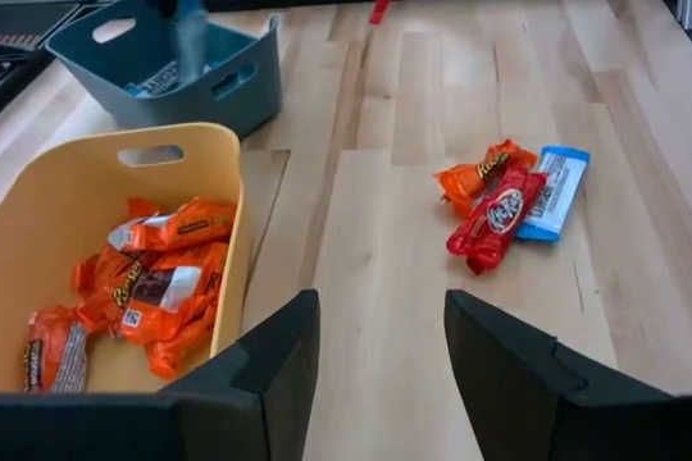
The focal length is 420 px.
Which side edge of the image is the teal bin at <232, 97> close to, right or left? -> Left
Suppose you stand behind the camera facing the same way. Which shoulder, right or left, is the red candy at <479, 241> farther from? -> Left
